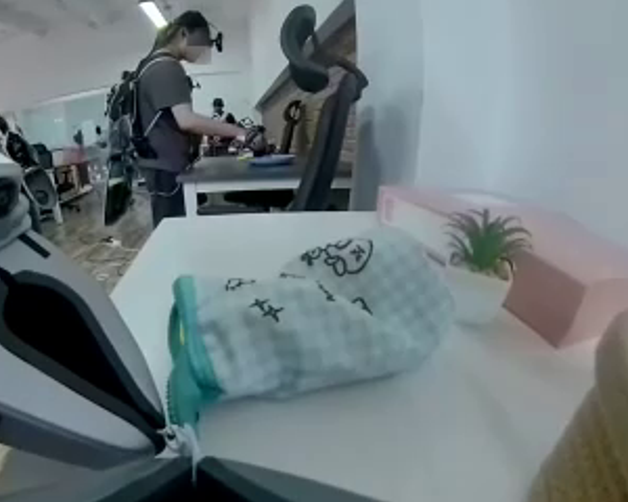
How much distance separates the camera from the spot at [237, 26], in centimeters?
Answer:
421cm
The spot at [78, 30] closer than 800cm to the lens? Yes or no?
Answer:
Yes
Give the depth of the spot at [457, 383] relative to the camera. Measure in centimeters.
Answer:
20cm
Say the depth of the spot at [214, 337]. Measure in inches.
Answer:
6in
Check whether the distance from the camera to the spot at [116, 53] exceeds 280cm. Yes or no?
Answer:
Yes
